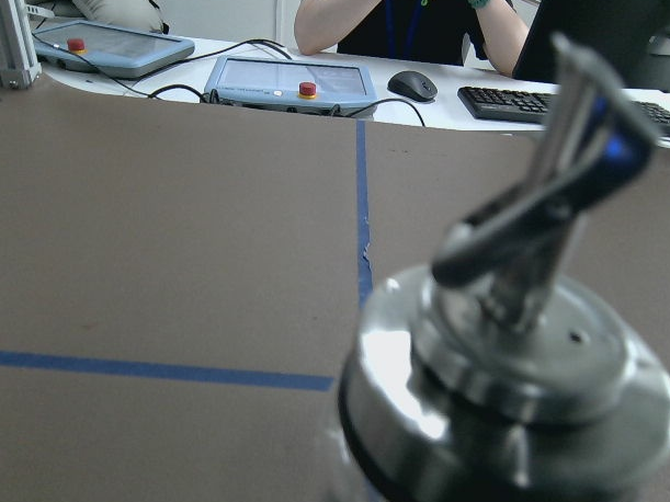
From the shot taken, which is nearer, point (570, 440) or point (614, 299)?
point (570, 440)

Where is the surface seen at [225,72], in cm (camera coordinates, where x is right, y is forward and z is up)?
(-20.0, 92.6, 32.5)

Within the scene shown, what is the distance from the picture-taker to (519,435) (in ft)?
0.232

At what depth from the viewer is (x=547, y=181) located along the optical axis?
7.1 centimetres

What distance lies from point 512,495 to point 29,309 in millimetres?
314

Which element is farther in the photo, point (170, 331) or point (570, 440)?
point (170, 331)

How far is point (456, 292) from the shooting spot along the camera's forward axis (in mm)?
80

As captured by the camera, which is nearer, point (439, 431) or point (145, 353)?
point (439, 431)

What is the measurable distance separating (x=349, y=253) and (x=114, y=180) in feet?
0.710

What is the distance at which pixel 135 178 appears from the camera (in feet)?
1.455

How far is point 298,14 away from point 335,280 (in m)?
0.976

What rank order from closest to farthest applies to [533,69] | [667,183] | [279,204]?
1. [279,204]
2. [667,183]
3. [533,69]

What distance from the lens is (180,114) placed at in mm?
565

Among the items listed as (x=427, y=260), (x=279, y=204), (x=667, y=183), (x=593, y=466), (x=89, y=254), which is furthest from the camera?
(x=667, y=183)

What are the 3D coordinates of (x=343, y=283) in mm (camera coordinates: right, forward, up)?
(6, 355, -23)

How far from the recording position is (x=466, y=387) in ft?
0.241

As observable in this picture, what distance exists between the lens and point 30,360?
10.77 inches

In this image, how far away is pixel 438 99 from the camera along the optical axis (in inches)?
40.12

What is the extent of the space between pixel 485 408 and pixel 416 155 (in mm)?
493

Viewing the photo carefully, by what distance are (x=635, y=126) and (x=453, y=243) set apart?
2.8cm

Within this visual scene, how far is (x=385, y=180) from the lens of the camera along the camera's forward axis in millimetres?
490

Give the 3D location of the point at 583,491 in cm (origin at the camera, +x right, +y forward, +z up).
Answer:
(3.4, 6.8, -3.3)

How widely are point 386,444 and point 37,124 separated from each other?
0.549 m
